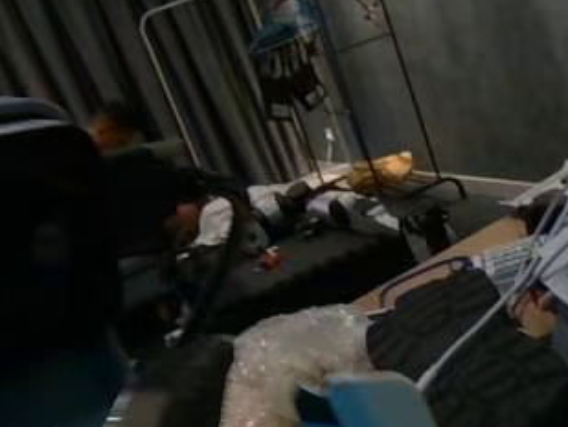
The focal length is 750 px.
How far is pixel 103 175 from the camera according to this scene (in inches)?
5.78

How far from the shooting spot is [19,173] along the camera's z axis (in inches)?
5.22

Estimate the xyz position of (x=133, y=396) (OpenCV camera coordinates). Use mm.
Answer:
(-16, 20, 85)

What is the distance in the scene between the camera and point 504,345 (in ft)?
1.561

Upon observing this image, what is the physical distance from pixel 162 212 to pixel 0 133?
0.045m

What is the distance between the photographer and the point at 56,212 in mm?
139

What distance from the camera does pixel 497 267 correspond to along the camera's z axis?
0.616 meters

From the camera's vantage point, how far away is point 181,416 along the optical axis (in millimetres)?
84

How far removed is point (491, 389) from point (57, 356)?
349mm

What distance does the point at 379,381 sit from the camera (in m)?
0.100

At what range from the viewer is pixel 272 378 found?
1.948ft

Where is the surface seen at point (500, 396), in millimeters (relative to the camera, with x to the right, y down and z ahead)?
(128, 108, 423)

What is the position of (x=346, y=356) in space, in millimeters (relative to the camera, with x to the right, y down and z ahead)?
(51, 114, 594)

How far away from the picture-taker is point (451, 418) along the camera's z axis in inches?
16.98
